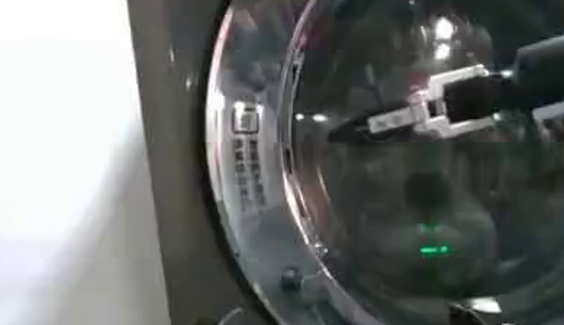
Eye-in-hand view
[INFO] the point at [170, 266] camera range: 49.7 centimeters
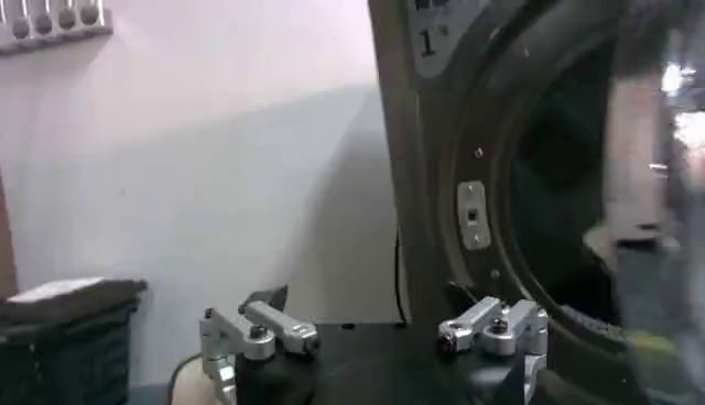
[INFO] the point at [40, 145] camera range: 139.9 centimeters
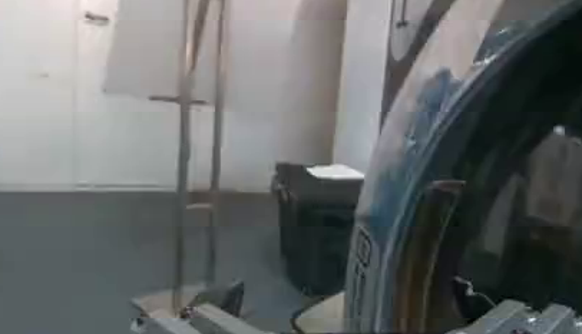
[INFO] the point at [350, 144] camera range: 206.9 centimeters
